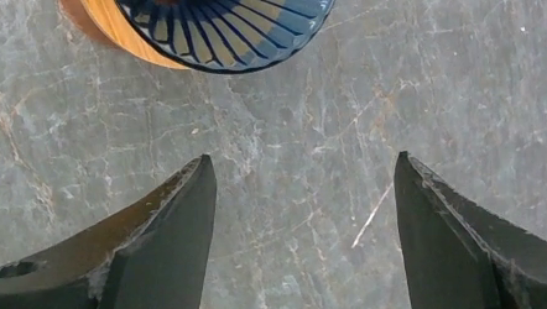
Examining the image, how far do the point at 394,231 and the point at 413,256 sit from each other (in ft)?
1.310

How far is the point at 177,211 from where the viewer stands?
10.7 cm

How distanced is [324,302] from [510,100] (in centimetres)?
28.1

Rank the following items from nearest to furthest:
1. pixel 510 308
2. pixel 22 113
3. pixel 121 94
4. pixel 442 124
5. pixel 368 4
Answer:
pixel 510 308, pixel 22 113, pixel 121 94, pixel 368 4, pixel 442 124

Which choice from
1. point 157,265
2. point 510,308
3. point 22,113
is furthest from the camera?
point 22,113

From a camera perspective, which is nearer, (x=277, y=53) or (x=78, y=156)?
(x=277, y=53)

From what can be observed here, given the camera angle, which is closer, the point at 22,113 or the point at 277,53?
the point at 277,53

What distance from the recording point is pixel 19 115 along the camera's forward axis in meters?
0.352

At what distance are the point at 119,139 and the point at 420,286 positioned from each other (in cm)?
30.0

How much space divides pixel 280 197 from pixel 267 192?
0.042ft

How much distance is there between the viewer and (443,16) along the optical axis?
18.99 inches

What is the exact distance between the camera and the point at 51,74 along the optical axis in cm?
35.5

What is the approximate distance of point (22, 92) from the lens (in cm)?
35.0

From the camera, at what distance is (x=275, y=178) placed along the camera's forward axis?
0.443 metres

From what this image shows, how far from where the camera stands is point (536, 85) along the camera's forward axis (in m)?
0.556

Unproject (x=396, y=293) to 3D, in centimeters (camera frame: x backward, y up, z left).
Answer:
(-52.8, -13.5, -12.1)

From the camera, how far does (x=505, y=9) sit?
51.5cm

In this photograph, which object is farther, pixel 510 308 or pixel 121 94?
pixel 121 94

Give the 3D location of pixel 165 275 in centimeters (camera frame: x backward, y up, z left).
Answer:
(-10.1, -2.2, 1.9)

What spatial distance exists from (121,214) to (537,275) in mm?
73

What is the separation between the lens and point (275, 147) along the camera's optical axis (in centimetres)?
43.6

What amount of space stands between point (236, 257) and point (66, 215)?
13.6cm

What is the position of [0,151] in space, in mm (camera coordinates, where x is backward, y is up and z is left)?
(-353, 3, 173)
